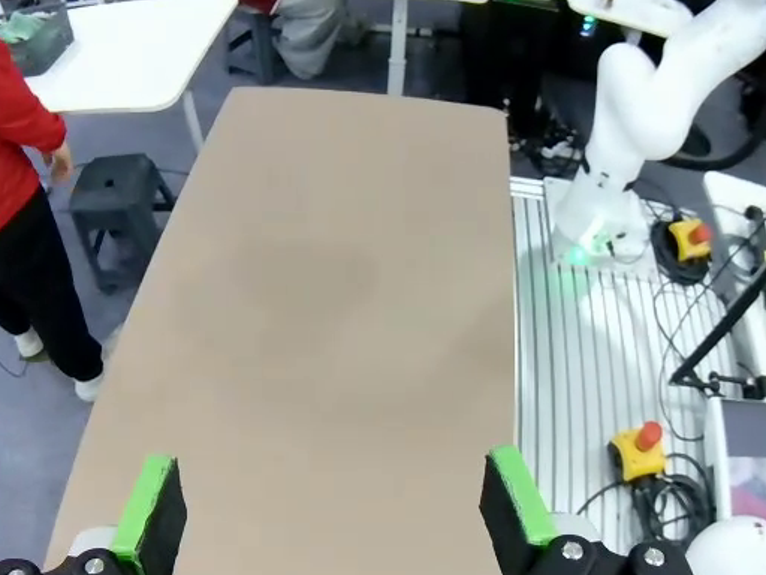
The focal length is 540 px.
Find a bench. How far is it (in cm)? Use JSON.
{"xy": [349, 279], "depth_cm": 84.6}
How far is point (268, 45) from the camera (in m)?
2.316
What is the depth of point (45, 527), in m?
1.484
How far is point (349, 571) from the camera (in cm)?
61.9
